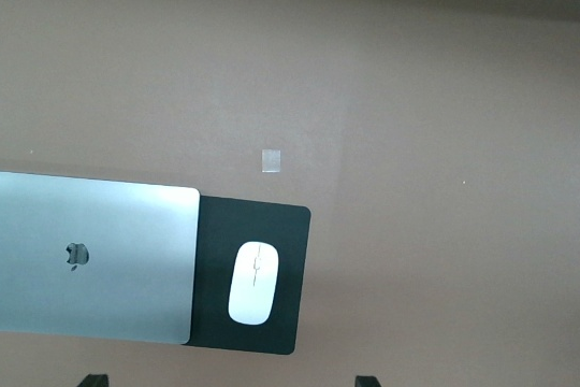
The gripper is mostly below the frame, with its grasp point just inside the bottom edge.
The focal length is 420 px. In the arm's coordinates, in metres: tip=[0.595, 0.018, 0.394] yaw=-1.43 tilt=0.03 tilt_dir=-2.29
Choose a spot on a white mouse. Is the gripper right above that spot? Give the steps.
White mouse: at (254, 277)
Where the gripper would land: (245, 241)
Offset right in the image ≈ 0.011 m
Offset up in the image ≈ -0.050 m
Image right, in the arm's axes = (cos(yaw), sin(yaw)) = (cos(-1.43), sin(-1.43)) = (0.140, -0.990)
Image up, in the arm's axes = (-sin(yaw), cos(yaw)) = (0.990, 0.140)
Move = offset right · image right + offset up · image up = 0.011 · (0.140, -0.990) + (-0.050) · (0.990, 0.140) = (-0.048, -0.018) m
Target = tip + move = (0.595, 0.018) + (-0.048, -0.018) = (0.547, 0.000) m
Length of the move = √((-0.048)² + (-0.018)²) = 0.051 m
Lined up (within 0.02 m)? 0.051 ≥ 0.02, so no
